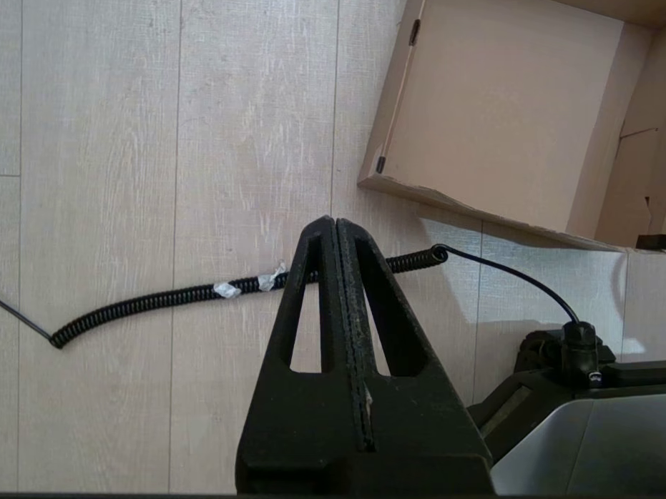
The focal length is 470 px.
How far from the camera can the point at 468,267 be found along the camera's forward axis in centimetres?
63.9

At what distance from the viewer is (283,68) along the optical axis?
607mm

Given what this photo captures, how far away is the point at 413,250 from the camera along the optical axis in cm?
63.3

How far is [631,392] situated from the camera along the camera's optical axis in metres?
0.385

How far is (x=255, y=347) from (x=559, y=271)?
1.383ft

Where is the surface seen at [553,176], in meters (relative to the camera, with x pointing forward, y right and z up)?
(0.645, 0.291, 0.097)

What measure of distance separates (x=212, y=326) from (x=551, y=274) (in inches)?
18.20

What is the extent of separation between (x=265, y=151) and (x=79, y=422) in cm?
43.9

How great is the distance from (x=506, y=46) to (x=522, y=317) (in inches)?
14.22

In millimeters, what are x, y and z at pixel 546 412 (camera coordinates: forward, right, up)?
(377, 166, -129)

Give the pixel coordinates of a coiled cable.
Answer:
(245,284)

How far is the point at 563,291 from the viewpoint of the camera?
0.653 m

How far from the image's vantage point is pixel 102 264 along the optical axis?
1.923ft

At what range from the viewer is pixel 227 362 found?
1.990ft

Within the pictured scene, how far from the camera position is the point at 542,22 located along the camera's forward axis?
2.088ft
